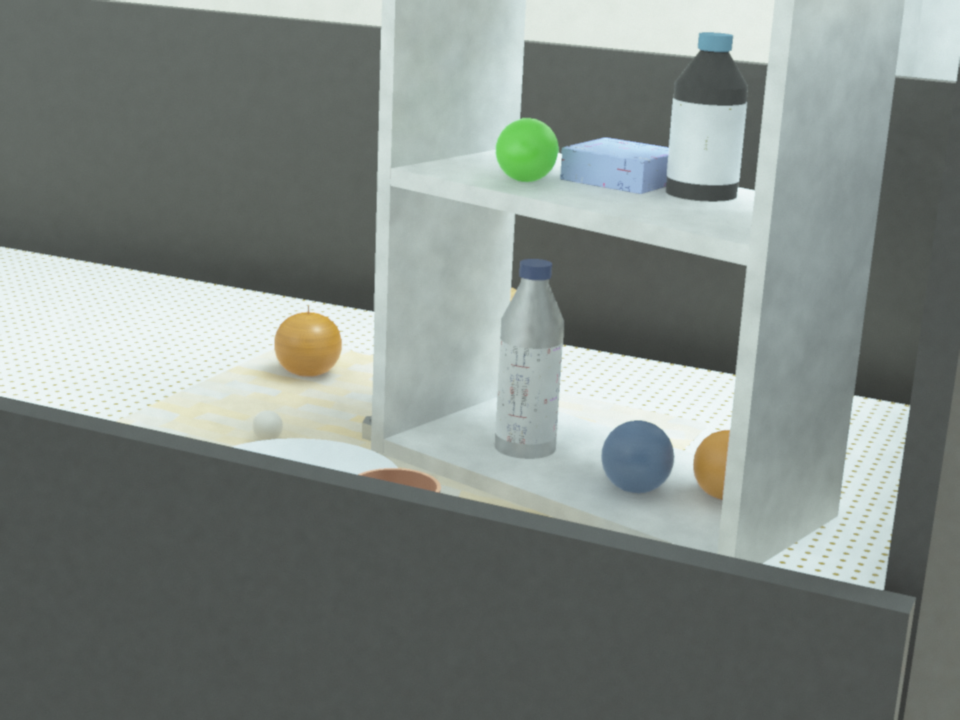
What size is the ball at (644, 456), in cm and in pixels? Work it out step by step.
Physical size ~ 6.5 cm
Opposite edges: (601, 456), (674, 456)
Size in the image = 674 - 601 = 73 px
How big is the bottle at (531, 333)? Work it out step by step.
Physical size ~ 19.1 cm
Opposite edges: (524, 458), (536, 259)
Size in the image = sqrt((536 - 524)**2 + (458 - 259)**2) = 199 px
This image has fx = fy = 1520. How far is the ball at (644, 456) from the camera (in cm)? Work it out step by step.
Depth = focal length * physical size / size in the image = 1520 * 6.5 / 73 = 135.3 cm
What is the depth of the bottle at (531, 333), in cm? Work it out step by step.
Depth = focal length * physical size / size in the image = 1520 * 19.1 / 199 = 145.9 cm
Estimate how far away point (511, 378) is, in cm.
143.7
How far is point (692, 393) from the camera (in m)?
1.709
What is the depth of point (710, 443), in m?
1.364
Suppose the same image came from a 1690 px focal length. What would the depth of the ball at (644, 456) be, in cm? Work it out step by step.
Depth = focal length * physical size / size in the image = 1690 * 6.5 / 73 = 150.5 cm
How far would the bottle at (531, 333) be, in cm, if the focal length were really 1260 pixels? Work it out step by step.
Depth = focal length * physical size / size in the image = 1260 * 19.1 / 199 = 120.9 cm
